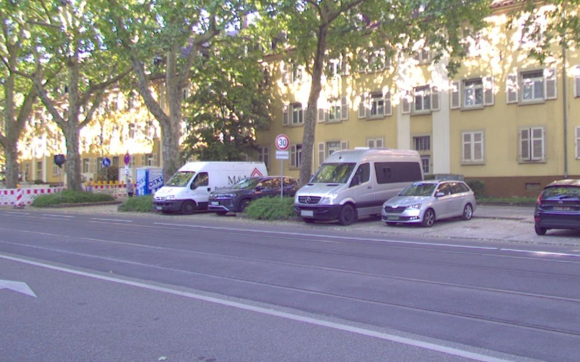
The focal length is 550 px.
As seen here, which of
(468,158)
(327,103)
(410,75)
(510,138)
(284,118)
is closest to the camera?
(510,138)

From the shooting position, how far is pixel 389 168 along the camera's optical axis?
65.9 feet

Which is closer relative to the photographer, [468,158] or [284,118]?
[468,158]

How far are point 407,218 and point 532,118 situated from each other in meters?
13.8

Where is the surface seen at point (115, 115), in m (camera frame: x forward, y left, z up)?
(56.16, 16.77, 6.24)

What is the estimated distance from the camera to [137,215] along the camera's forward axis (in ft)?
89.9

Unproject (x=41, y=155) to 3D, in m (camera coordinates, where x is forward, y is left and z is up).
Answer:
(67.97, 28.33, 2.98)

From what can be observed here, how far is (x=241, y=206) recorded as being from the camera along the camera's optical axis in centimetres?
2328

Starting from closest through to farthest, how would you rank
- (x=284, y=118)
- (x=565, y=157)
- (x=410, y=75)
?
(x=565, y=157) < (x=410, y=75) < (x=284, y=118)

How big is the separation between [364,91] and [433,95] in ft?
17.4

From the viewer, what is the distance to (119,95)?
5557cm

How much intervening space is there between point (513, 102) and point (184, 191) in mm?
16886

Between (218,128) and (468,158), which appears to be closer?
(468,158)

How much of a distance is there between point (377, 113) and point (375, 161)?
15149mm

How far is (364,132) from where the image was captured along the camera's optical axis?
3457 cm

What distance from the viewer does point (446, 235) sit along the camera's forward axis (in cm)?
1552

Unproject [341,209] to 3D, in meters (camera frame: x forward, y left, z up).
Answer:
(18.17, -1.72, -0.94)

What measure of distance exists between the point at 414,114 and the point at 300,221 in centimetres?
1488

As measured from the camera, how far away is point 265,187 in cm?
2491

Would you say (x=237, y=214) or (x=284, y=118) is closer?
(x=237, y=214)

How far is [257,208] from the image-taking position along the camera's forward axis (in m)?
21.8

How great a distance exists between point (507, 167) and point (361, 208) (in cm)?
1272

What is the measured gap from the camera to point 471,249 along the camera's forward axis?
36.8 feet
